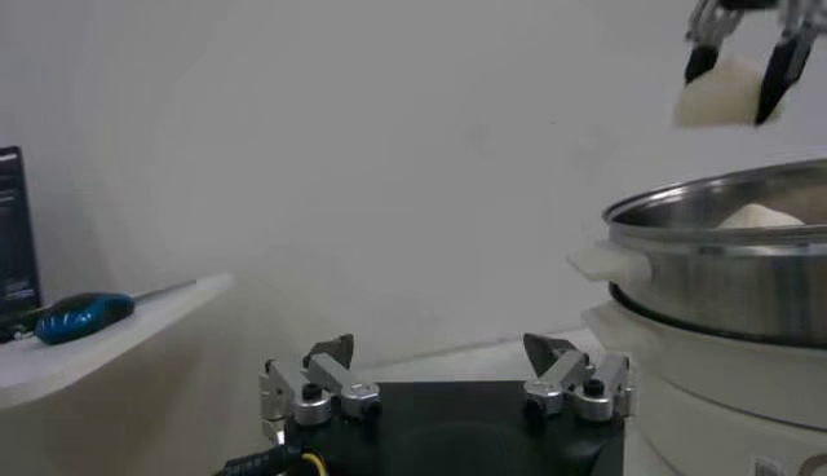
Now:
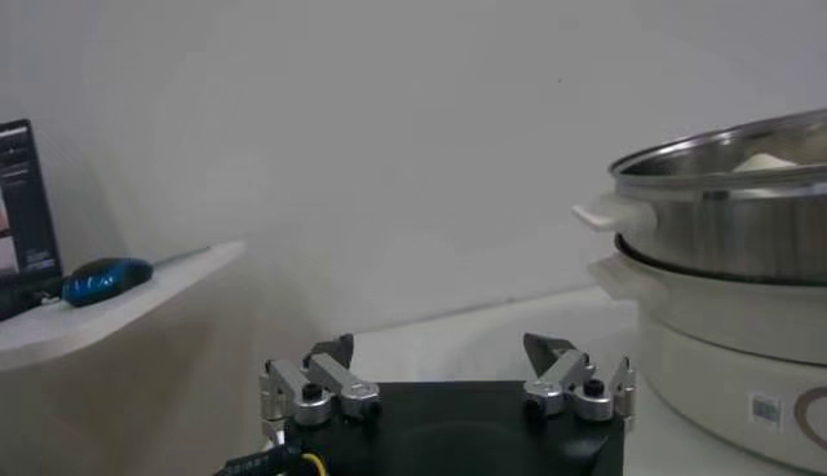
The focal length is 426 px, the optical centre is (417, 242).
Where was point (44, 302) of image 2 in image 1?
[17, 336]
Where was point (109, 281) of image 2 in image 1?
[87, 317]
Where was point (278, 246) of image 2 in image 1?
[267, 280]
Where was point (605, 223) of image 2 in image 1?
[598, 272]
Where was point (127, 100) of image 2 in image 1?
[121, 130]
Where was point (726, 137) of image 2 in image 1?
[718, 185]
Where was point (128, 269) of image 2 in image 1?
[108, 305]
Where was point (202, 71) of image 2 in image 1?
[198, 104]
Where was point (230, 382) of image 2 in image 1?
[211, 420]
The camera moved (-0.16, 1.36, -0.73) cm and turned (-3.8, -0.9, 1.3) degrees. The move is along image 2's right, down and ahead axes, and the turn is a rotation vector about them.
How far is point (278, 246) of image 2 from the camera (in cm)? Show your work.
In image 1: (267, 280)
Lens distortion: small
With the camera's turn undone = (267, 280) rotated by (3.8, 0.9, -1.3) degrees = (276, 255)
Shift in y = 255 - 246 = 9 px, too small to triangulate
Depth by eye ≈ 69.5 cm
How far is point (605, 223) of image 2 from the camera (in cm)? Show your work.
In image 1: (598, 272)
Lens distortion: small
With the camera's turn undone = (598, 272) rotated by (3.8, 0.9, -1.3) degrees = (606, 240)
Shift in y = 240 - 223 = 17 px
Pixels from centre = 240 - 242 = -2 px
Depth = (focal length × move down - pixels from centre × move ahead) / shift = (426 × 1.36 - (-2) × (-0.73)) / 17 = (579.36 - 1.46) / 17 = 577.9 / 17 = 34.0 cm
